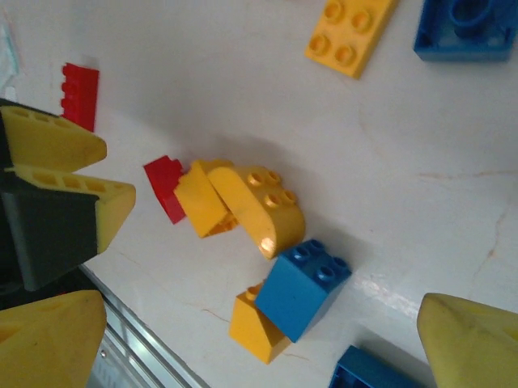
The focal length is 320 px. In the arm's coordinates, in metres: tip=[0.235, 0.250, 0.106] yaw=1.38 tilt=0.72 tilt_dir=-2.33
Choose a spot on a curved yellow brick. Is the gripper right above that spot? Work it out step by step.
Curved yellow brick: pixel (259, 206)
Where the gripper would land: (366, 242)
Gap right in the picture ≈ -0.048 m
Gap up in the picture ≈ 0.019 m
Picture right, in the arm's axes = (cos(yaw), sin(yaw)) = (cos(1.38), sin(1.38)) = (0.190, 0.982)
Picture up, in the arm's axes = (-sin(yaw), cos(yaw)) = (-0.982, 0.190)
Move = gap right × picture right + gap up × picture up = -0.048 × (0.190, 0.982) + 0.019 × (-0.982, 0.190) = (-0.028, -0.044) m
New position = tip + move = (0.235, 0.250) + (-0.028, -0.044) = (0.207, 0.206) m
Length of the move = √((-0.028)² + (-0.044)²) = 0.052 m
Lined up (within 0.02 m)? 0.052 ≥ 0.02, so no
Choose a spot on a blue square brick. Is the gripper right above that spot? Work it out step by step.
Blue square brick: pixel (305, 283)
Where the gripper would land: (366, 242)
Gap right in the picture ≈ -0.019 m
Gap up in the picture ≈ -0.017 m
Picture right, in the arm's axes = (cos(yaw), sin(yaw)) = (cos(1.38), sin(1.38)) = (0.190, 0.982)
Picture up, in the arm's axes = (-sin(yaw), cos(yaw)) = (-0.982, 0.190)
Move = gap right × picture right + gap up × picture up = -0.019 × (0.190, 0.982) + (-0.017) × (-0.982, 0.190) = (0.013, -0.022) m
New position = tip + move = (0.235, 0.250) + (0.013, -0.022) = (0.248, 0.228) m
Length of the move = √(0.013² + (-0.022)²) = 0.026 m
Lined up (within 0.02 m)? 0.026 ≥ 0.02, so no
